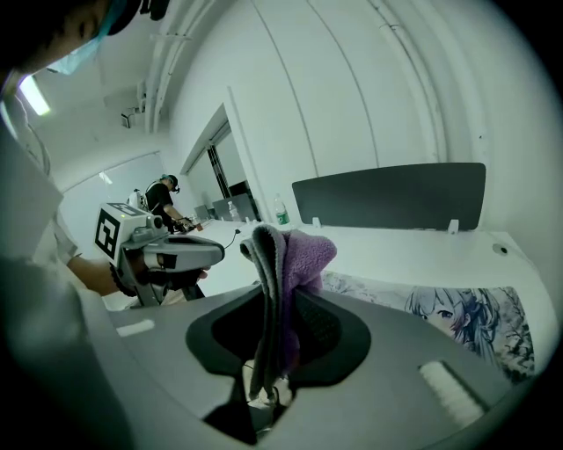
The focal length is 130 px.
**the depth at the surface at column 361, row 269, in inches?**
13.8 in

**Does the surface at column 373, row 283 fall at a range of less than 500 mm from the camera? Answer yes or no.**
Yes

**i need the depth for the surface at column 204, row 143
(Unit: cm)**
141.0 cm

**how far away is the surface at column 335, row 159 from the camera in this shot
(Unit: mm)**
586 mm

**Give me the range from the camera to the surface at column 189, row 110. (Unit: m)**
1.146 m

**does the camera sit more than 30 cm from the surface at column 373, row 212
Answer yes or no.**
Yes

